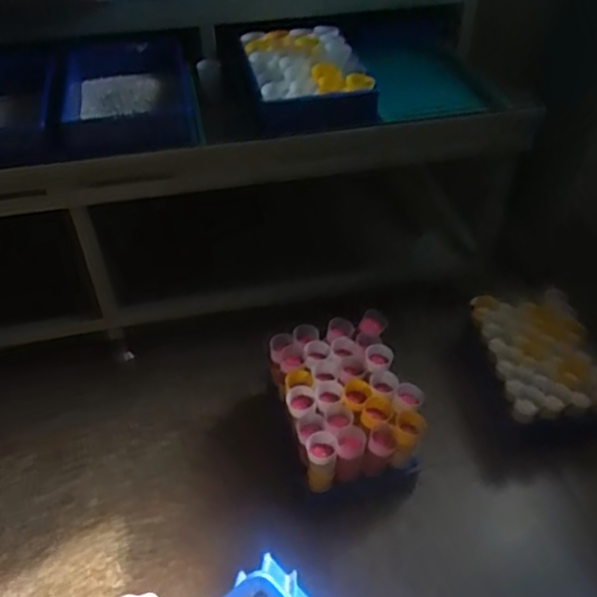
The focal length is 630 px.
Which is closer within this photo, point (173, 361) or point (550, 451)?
point (550, 451)

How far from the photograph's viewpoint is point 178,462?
1491 millimetres

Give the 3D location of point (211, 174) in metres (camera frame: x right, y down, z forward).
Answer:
(-0.190, -0.271, 1.384)

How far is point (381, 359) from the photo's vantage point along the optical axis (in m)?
1.394

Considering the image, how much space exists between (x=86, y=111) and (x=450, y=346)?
3.453ft

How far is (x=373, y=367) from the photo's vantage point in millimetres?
1385

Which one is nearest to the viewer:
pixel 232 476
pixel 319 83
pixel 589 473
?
pixel 319 83

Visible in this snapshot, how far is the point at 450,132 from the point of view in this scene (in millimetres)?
1480

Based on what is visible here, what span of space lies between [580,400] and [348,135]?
0.778 meters

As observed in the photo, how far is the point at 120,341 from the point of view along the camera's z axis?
165.6 centimetres

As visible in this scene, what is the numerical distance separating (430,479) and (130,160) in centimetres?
97.4

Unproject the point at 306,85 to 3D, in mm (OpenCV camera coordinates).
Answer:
(16, -451, 1336)

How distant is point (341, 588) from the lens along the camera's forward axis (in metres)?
1.387

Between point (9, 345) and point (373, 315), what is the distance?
888 millimetres

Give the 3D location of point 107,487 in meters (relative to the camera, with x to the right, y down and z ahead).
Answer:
(-0.429, 0.425, 1.420)

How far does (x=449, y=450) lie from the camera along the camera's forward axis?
1.498 m

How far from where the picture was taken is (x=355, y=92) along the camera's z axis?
133.0cm

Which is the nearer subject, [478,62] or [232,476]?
[232,476]

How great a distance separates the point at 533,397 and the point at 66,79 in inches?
50.12

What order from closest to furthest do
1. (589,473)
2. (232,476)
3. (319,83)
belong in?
1. (319,83)
2. (232,476)
3. (589,473)

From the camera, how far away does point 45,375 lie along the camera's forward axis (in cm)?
162.2

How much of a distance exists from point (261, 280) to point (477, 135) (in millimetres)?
648
